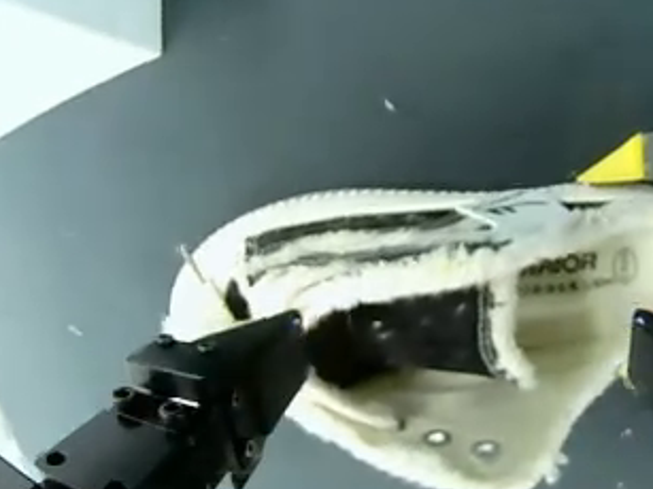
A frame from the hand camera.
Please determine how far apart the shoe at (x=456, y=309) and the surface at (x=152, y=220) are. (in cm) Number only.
20.6
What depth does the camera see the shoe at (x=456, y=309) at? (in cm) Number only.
14.4
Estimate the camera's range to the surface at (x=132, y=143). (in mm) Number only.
272
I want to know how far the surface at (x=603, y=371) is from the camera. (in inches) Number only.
5.9
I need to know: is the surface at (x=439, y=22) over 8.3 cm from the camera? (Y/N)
Y
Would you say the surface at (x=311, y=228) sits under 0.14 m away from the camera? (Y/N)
N
